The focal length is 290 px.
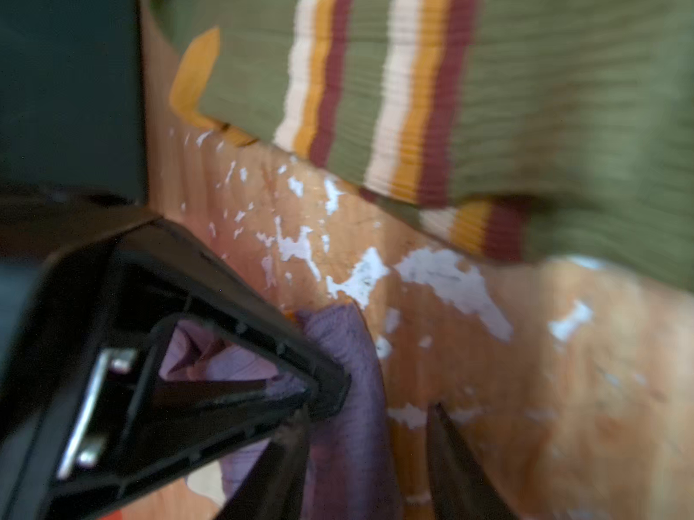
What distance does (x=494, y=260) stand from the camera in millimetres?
78

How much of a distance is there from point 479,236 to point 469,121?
1.06 inches

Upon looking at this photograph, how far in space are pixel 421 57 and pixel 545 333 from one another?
0.244 ft

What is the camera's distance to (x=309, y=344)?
9.5 cm

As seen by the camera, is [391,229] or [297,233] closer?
[391,229]

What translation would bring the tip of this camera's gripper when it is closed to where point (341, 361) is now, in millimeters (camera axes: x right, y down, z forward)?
(-7, -13, 15)

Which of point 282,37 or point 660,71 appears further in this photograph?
point 282,37

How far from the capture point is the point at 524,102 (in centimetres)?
6.0

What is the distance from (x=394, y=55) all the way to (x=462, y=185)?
0.040 m

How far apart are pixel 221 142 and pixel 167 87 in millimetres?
86

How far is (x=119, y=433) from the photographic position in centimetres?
7.5

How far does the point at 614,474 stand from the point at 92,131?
12.63 inches

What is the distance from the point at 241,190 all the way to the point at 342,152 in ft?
0.277

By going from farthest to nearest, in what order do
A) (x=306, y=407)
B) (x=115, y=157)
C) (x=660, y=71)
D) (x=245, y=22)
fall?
(x=115, y=157)
(x=245, y=22)
(x=306, y=407)
(x=660, y=71)

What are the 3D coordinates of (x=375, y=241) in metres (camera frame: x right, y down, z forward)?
(0.011, -0.006, 0.104)

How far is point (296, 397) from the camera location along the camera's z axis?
0.100 metres

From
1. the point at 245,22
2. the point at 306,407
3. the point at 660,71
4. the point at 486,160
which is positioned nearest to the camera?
the point at 660,71

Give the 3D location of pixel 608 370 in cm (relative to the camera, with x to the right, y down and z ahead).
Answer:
(6.0, 2.4, 6.4)

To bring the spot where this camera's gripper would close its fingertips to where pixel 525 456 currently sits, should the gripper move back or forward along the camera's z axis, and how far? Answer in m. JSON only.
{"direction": "back", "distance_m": 0.017}

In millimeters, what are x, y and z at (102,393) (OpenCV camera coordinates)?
(-55, 28, 70)

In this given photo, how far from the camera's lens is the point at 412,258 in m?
0.095

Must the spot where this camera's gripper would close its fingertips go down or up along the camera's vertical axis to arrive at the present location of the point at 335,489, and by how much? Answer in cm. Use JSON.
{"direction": "down", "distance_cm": 2.9}

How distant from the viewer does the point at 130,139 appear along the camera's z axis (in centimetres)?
24.0

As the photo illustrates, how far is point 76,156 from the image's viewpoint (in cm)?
21.8

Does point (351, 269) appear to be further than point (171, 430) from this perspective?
Yes

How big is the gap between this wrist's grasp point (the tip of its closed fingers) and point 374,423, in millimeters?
12

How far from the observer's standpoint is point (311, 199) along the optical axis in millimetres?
124
